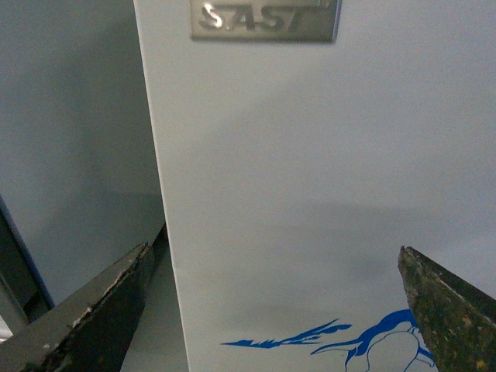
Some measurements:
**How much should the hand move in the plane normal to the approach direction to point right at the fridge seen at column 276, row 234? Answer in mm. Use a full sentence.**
In the tool frame, pointing the fingers straight at the fridge seen at column 276, row 234 calls for a shift of 10 millimeters to the right and 57 millimeters down.

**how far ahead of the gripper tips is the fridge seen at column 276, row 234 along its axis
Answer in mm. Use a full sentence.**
The axial distance from the jaws to the fridge is 84 millimeters.

